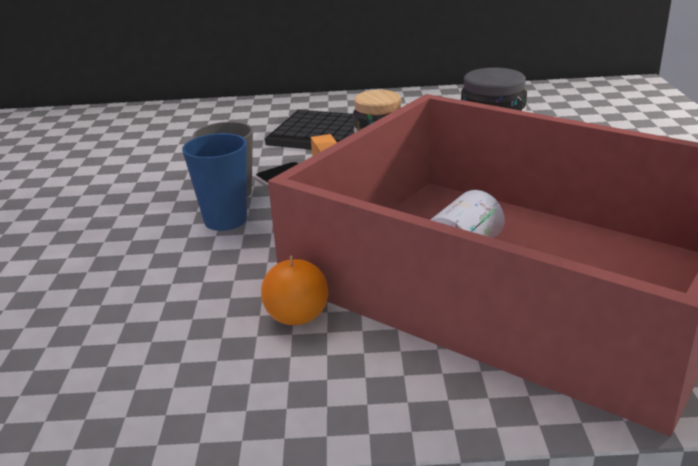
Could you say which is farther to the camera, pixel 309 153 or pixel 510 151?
pixel 309 153

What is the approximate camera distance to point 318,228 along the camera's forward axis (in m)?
0.692

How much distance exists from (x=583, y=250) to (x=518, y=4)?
0.640 metres

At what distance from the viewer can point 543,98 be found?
1.231 meters

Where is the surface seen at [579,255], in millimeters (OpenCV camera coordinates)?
(250, 25, 779)

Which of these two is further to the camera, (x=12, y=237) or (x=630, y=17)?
(x=630, y=17)

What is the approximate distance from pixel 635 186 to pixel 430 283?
30.0 cm

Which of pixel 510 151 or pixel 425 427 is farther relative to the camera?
pixel 510 151

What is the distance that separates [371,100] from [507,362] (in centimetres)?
43.1

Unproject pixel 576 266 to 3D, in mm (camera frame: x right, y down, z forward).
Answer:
(173, 25, 546)

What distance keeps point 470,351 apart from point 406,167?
31.9 cm

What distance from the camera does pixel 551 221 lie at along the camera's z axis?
84.8 cm

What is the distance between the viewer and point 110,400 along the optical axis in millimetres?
618

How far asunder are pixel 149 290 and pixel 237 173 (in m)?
0.172

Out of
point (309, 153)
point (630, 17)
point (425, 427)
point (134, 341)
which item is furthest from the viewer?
point (630, 17)

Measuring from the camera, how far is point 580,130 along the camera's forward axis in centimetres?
79.6

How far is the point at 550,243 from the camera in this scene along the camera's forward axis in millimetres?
805

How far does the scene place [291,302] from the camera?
0.664m

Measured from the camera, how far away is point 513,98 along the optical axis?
0.889 m

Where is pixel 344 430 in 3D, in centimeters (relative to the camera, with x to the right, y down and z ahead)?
(-0.4, 15.7, 57.3)

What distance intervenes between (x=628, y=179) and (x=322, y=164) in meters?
0.336

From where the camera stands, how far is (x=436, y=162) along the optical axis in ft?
3.061

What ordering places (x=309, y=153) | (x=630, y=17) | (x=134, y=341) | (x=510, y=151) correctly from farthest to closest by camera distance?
(x=630, y=17)
(x=309, y=153)
(x=510, y=151)
(x=134, y=341)
